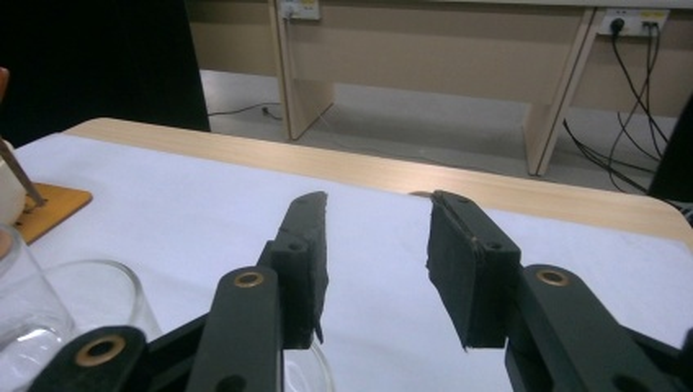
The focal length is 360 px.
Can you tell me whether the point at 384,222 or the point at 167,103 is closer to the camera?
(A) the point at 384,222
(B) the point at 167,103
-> (A)
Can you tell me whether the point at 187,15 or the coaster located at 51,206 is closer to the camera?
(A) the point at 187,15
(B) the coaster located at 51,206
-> (B)
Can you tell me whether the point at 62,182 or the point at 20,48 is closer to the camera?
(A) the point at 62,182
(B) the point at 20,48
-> (A)
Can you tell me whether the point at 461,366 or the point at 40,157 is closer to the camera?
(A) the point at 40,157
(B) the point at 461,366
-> (B)
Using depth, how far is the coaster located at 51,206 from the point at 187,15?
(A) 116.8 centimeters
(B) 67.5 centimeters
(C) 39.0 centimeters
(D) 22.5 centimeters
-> (A)
